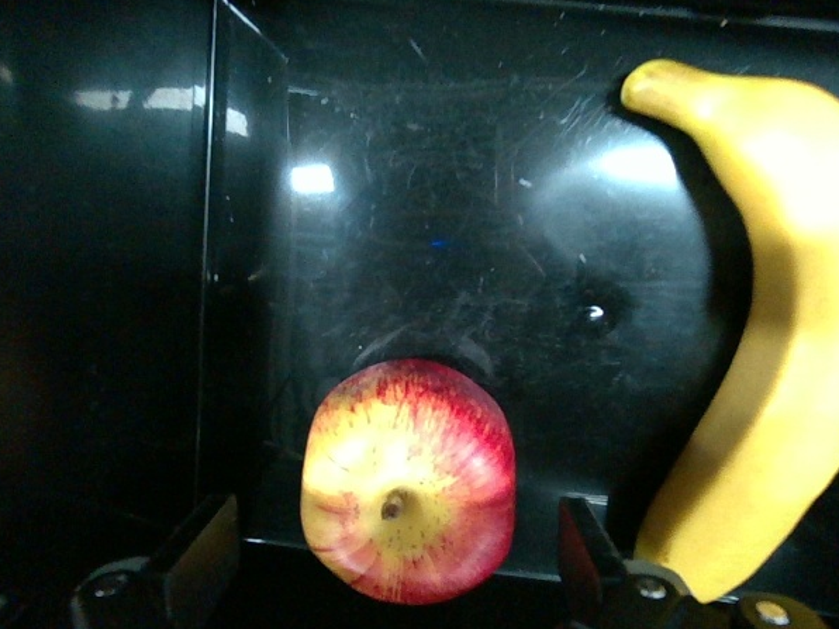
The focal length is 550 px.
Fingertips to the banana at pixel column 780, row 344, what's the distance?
13.2 centimetres away.

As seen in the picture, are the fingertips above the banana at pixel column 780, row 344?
No.

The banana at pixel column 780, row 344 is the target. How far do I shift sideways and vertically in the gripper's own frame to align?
Go 12.0 centimetres to the right and 5.4 centimetres up.

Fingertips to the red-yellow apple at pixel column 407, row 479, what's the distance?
2.3 centimetres away.

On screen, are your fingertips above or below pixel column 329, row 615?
In the photo, the fingertips are above pixel column 329, row 615.

